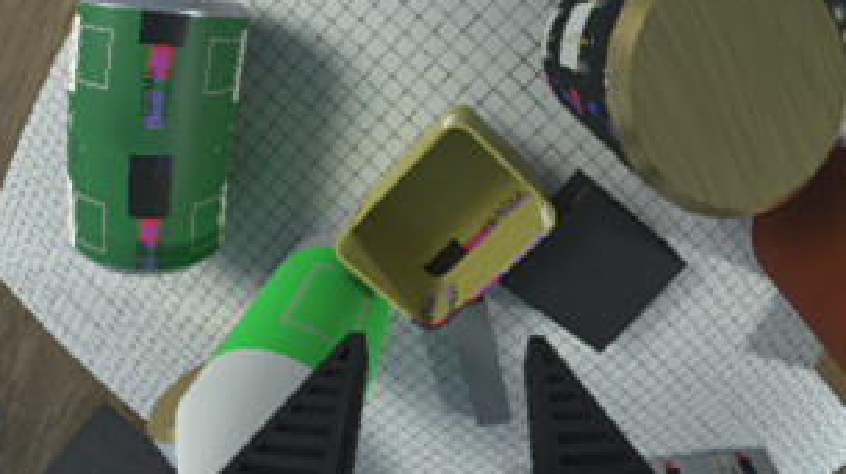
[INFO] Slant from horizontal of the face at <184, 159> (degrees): 56°
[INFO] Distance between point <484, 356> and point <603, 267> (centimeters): 7.9 centimeters
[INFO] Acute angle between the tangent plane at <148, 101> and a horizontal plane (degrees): 31°
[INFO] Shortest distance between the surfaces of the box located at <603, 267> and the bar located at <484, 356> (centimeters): 1.8 centimeters
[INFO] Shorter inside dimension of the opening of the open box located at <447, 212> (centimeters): 5.2 centimeters
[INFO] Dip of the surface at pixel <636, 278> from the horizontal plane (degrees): 0°
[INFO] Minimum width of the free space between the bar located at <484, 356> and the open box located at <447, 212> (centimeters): 1.2 centimeters
